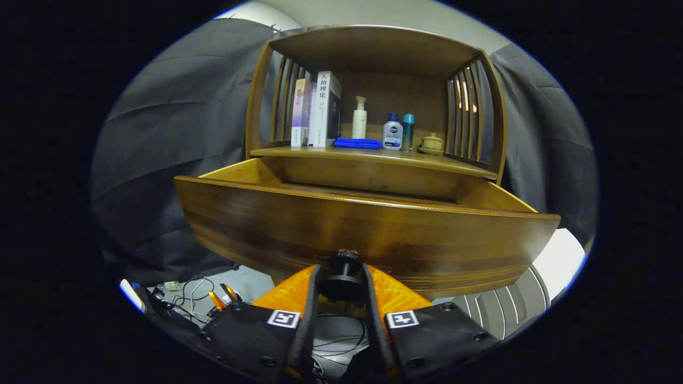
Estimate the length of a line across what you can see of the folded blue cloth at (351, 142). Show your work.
Real size ≈ 13.7 cm
Edges: (333, 142), (382, 144)
Size in pixels = √((382 - 333)² + (144 - 142)²) = 49 px
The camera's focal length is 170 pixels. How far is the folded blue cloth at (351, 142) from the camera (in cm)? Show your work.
Depth = focal length × real size / size in pixels = 170 × 13.7 / 49 = 47.5 cm
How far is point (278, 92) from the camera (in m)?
0.375
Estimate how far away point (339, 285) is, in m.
0.111
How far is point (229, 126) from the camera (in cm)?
69.8
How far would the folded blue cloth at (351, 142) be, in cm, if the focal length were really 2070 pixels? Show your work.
Depth = focal length × real size / size in pixels = 2070 × 13.7 / 49 = 578.8 cm
